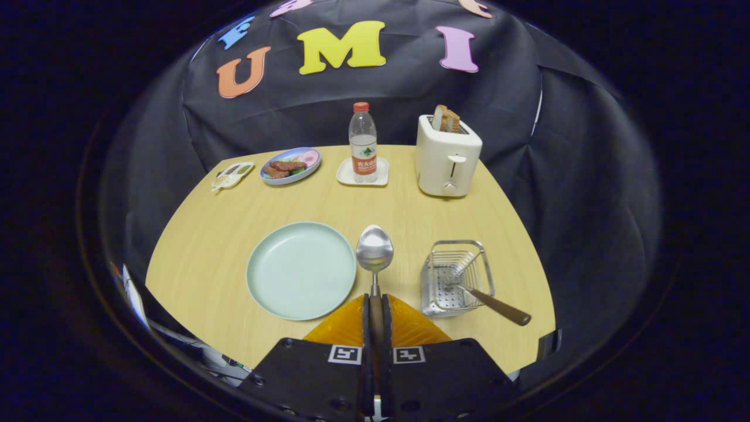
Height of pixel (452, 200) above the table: 0.0cm
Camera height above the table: 29.7cm
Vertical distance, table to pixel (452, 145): 16.3cm
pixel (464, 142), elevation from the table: 17.2cm
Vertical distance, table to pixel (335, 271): 0.0cm
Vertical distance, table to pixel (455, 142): 16.9cm
